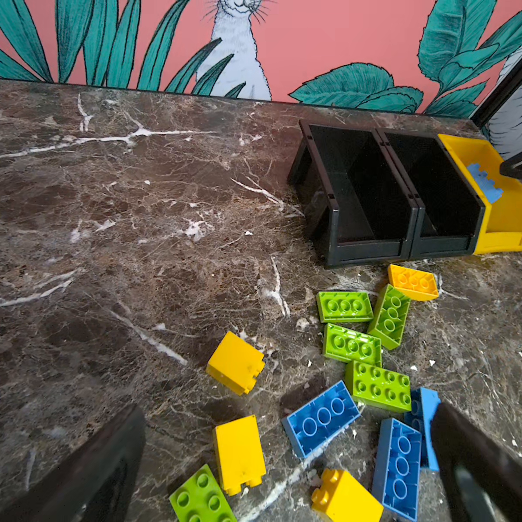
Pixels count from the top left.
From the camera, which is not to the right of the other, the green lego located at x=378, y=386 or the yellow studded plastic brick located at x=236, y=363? The yellow studded plastic brick
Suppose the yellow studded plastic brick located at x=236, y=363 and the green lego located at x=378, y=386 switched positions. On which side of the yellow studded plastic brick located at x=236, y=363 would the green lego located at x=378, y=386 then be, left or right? Left
